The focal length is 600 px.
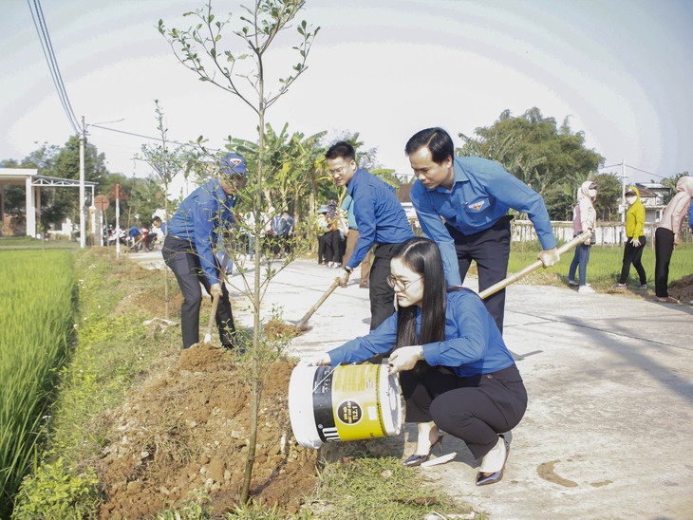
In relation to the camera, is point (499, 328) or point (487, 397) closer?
point (487, 397)

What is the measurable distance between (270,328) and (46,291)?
209 inches

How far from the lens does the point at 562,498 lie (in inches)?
102

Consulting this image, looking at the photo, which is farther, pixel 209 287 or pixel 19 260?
pixel 19 260

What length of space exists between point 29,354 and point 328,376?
7.87 feet

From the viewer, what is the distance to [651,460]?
9.62ft

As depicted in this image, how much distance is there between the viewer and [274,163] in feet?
7.79

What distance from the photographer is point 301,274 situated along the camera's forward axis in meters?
13.3

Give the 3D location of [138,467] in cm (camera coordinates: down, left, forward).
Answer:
(97, 97, 280)

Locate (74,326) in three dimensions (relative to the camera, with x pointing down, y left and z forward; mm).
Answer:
(725, 2946, 6496)

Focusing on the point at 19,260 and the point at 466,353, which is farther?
the point at 19,260

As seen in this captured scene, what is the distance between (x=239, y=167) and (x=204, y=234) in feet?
5.08

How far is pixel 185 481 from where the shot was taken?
2785 millimetres

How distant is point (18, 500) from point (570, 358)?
4121 millimetres

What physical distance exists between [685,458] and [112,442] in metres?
2.83

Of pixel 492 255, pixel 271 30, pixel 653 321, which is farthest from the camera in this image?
pixel 653 321

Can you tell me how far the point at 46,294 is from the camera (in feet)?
22.6

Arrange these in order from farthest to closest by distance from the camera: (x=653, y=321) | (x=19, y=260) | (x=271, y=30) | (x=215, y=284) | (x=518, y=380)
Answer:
(x=19, y=260)
(x=653, y=321)
(x=215, y=284)
(x=518, y=380)
(x=271, y=30)

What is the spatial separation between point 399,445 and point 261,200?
5.38ft

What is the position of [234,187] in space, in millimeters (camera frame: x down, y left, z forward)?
(-280, 434, 2314)

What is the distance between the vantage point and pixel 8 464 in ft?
8.80

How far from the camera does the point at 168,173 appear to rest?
7082 mm

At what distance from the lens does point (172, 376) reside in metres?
3.60
